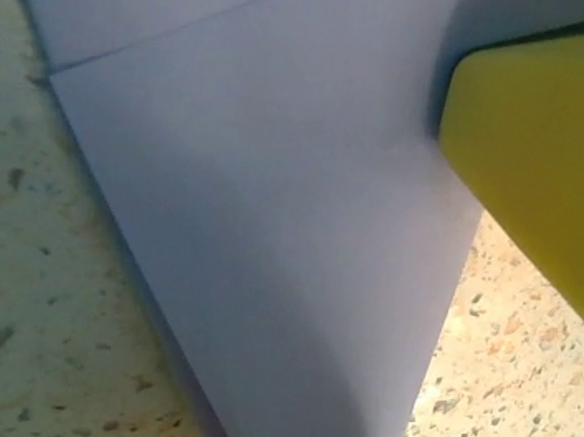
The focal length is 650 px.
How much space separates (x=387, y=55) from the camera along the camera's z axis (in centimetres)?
9.0

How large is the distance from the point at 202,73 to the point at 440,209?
4.6cm

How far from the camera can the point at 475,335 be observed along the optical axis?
0.118 m

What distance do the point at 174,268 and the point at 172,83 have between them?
2.4cm

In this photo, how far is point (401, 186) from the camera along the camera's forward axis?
0.098 meters

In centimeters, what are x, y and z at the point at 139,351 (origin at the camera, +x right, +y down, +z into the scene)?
(-2.0, 1.8, 8.6)

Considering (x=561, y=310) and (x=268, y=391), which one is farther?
(x=561, y=310)

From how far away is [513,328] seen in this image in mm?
123

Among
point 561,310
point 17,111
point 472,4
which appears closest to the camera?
point 17,111

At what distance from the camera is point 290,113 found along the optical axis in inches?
3.38

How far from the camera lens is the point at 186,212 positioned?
8.3cm

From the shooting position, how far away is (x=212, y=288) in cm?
8.8

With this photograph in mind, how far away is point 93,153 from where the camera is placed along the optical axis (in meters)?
0.076

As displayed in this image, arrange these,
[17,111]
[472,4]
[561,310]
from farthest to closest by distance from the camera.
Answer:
[561,310], [472,4], [17,111]

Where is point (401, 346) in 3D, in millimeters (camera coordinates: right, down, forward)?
(19, 22, 110)

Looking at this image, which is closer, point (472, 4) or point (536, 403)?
point (472, 4)

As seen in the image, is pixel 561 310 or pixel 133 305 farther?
pixel 561 310

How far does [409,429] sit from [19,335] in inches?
2.86

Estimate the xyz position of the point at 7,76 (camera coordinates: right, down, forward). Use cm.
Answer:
(-3.0, -1.5, 6.9)

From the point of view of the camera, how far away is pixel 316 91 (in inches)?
3.41

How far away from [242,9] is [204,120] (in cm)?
1.4

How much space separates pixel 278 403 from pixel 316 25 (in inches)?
2.22
